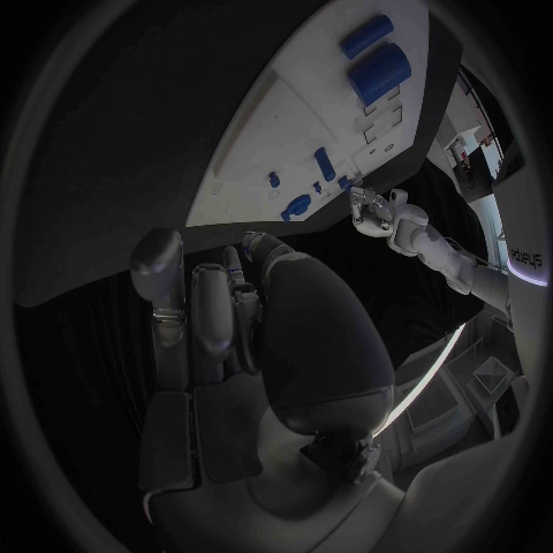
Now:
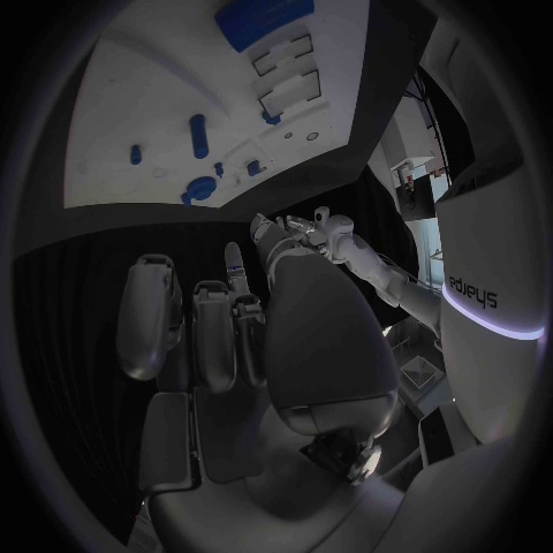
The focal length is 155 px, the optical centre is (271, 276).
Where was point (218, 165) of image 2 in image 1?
[316, 184]
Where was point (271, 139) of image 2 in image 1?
[359, 157]
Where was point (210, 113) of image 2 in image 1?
[329, 145]
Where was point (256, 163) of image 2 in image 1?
[345, 177]
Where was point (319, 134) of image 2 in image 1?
[394, 144]
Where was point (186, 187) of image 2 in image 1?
[287, 205]
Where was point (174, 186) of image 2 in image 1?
[280, 205]
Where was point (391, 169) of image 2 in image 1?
[444, 150]
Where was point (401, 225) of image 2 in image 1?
[465, 208]
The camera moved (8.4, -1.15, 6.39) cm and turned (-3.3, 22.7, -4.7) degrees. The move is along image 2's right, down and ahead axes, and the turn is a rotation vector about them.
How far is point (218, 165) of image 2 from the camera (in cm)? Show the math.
Same point in image 1: (316, 184)
Lens distortion: too large to triangulate
Depth ~ 24.2 cm
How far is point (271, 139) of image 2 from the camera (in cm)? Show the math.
Same point in image 1: (359, 157)
Lens distortion: too large to triangulate
Depth ~ 22.3 cm
